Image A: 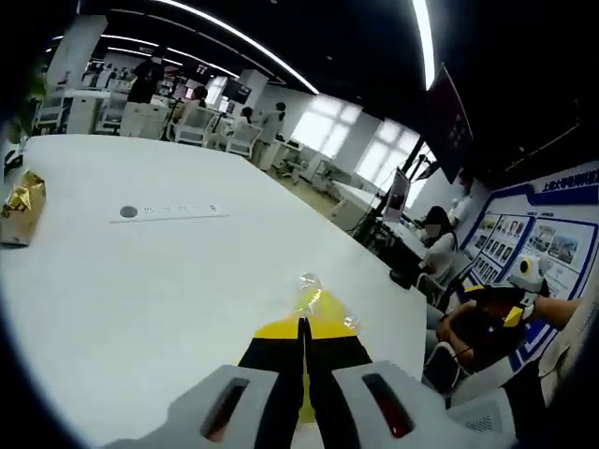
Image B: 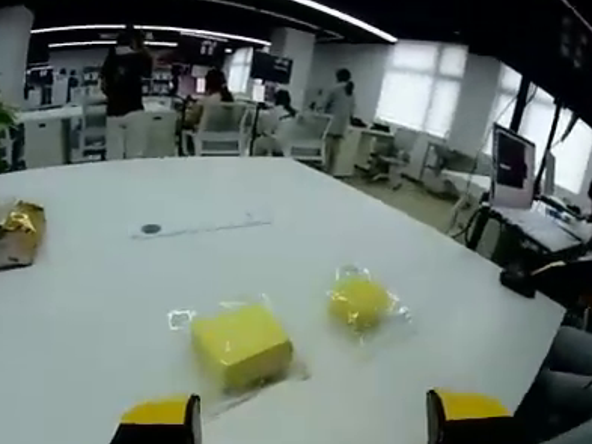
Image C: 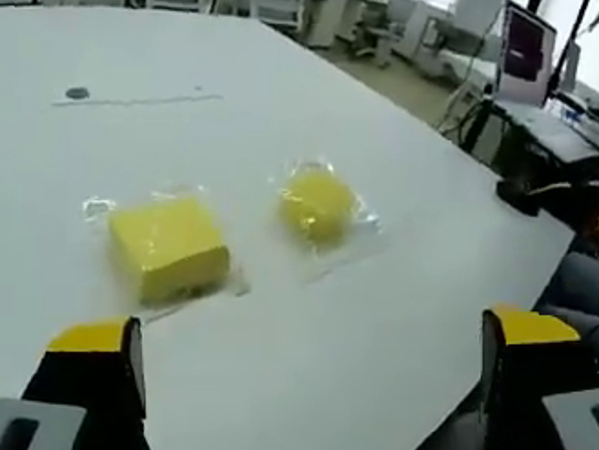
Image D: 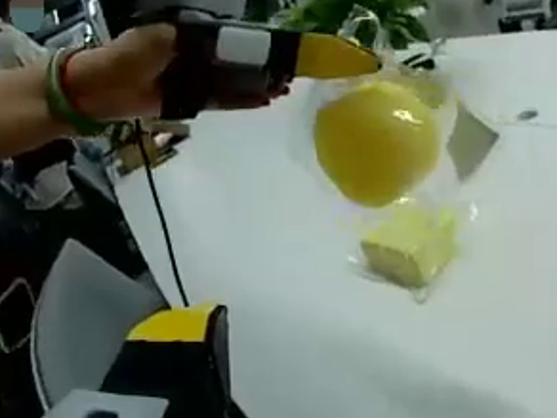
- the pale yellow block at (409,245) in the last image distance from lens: 386 mm
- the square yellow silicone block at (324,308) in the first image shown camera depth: 288 mm
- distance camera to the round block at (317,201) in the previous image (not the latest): 416 mm
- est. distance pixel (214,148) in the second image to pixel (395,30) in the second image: 4460 mm
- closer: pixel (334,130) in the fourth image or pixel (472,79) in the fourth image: pixel (334,130) in the fourth image
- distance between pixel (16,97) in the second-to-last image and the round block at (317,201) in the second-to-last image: 465 mm
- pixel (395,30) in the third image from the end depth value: 5040 mm
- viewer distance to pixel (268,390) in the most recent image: 370 mm
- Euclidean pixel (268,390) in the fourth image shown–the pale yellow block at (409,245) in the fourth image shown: 204 mm
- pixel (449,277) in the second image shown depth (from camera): 584 mm
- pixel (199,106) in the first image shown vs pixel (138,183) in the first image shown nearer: pixel (138,183) in the first image shown
